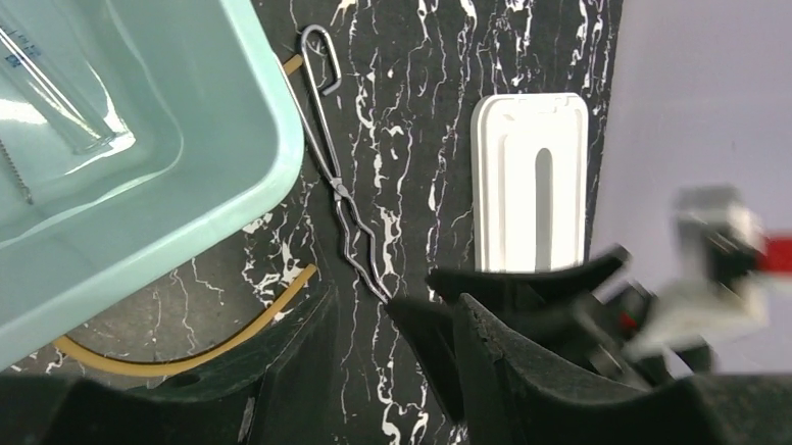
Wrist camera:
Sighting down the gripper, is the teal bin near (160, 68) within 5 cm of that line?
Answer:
nope
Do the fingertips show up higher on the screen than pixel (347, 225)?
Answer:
nope
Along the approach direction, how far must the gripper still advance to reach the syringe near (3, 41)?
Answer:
around 13.3 cm
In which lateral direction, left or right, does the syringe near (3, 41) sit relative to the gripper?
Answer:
left
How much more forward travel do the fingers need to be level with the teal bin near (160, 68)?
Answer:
around 11.9 cm
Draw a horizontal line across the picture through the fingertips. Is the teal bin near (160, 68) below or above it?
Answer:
above
